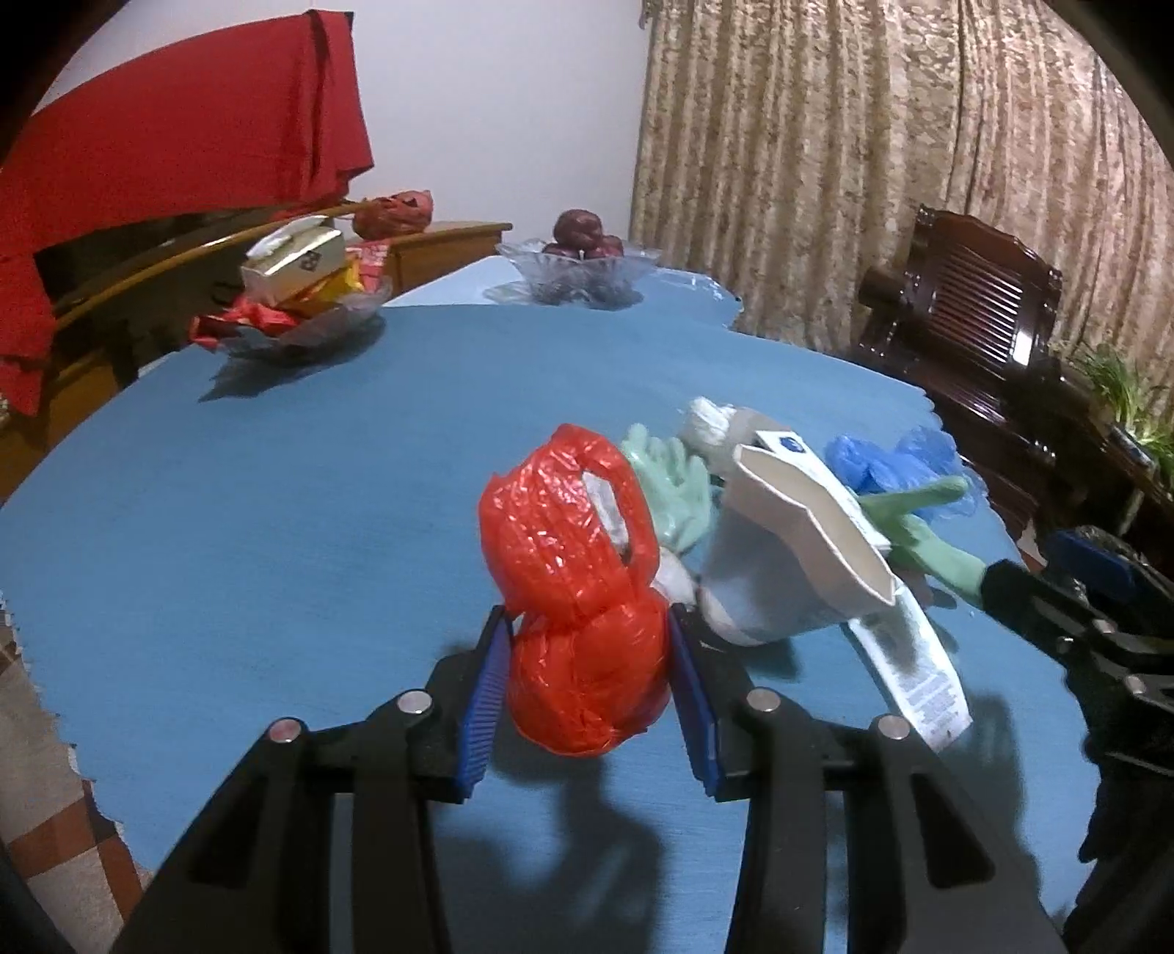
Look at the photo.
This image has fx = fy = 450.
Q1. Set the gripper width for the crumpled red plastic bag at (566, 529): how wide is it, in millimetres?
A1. Close to 40mm.

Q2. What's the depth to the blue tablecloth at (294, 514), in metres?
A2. That's 0.260m.

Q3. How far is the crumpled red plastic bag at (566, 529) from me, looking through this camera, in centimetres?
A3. It's roughly 10.7cm from the lens.

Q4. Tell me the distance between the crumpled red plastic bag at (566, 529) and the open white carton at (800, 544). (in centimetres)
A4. Estimated: 10.3cm.

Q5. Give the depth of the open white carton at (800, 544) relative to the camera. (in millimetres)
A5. Approximately 160mm.

